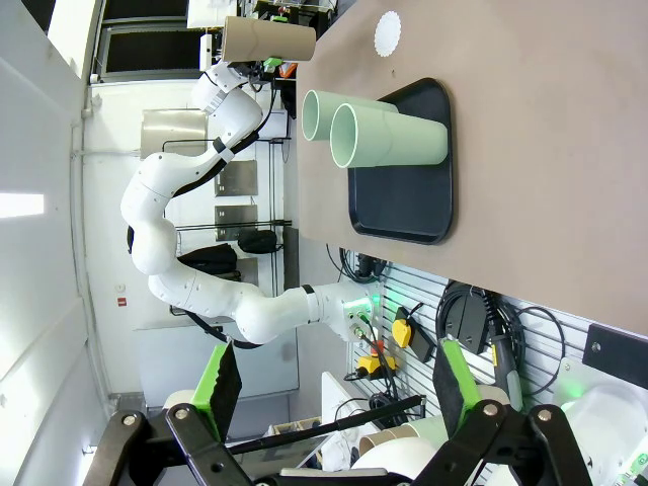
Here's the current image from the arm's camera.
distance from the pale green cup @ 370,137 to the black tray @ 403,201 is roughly 22cm
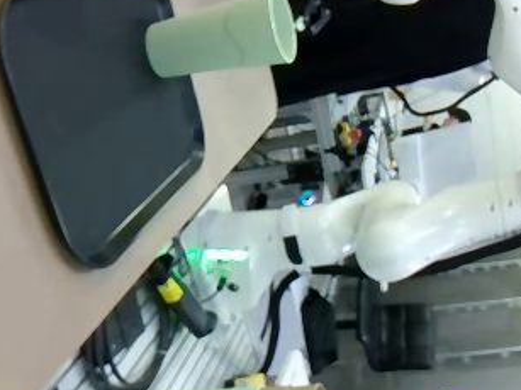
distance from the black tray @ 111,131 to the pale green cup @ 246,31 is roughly 18cm
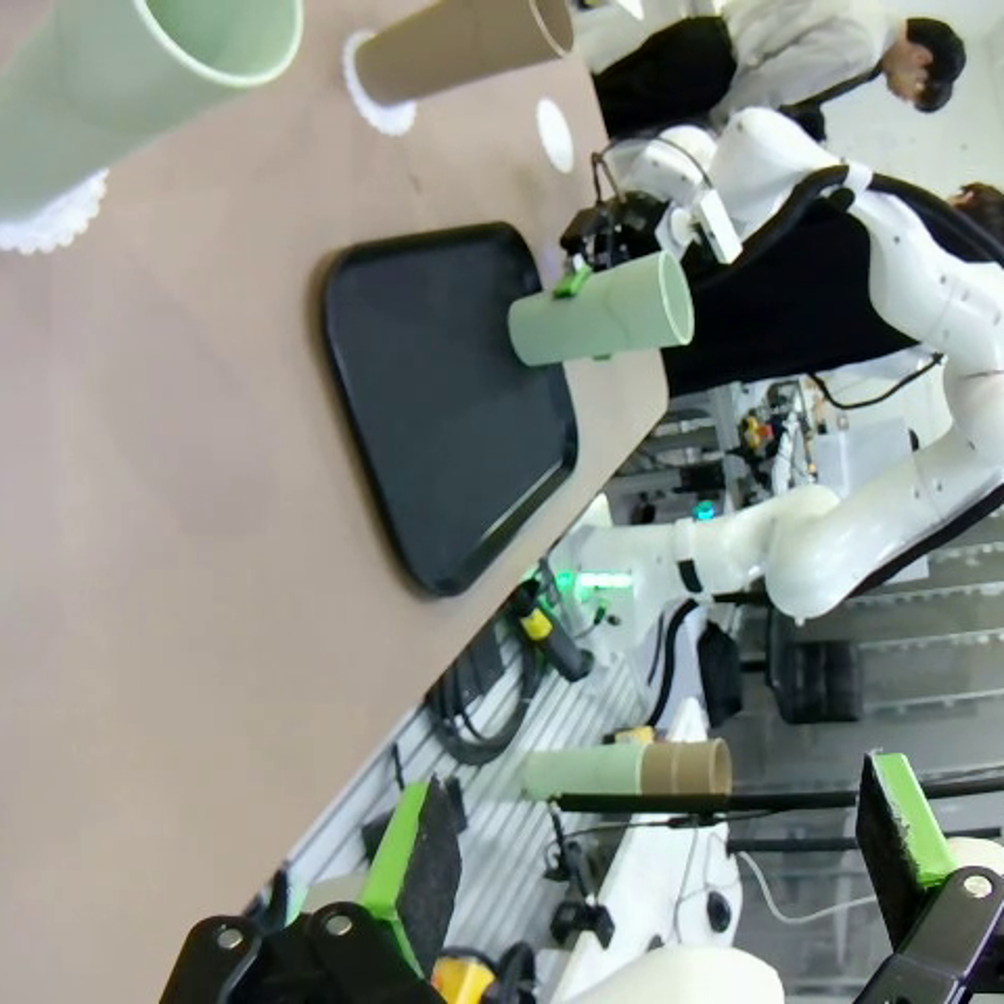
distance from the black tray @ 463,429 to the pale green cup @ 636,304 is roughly 18cm
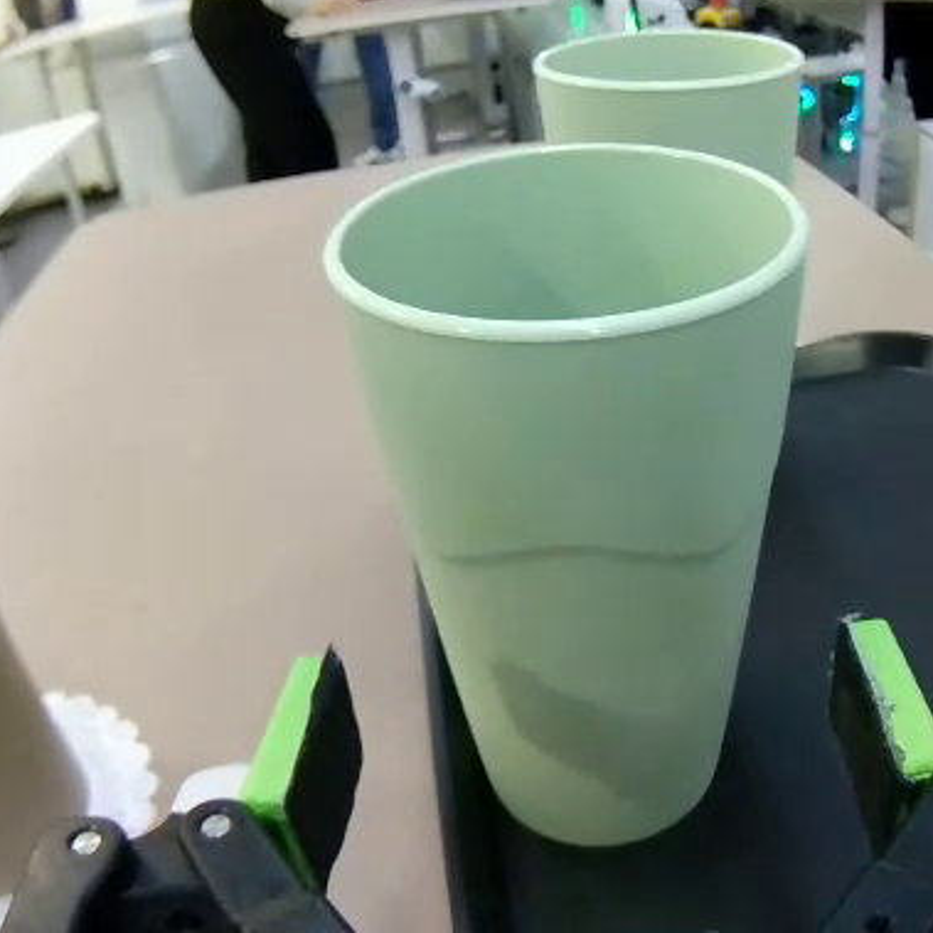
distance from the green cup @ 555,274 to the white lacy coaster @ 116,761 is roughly 21cm
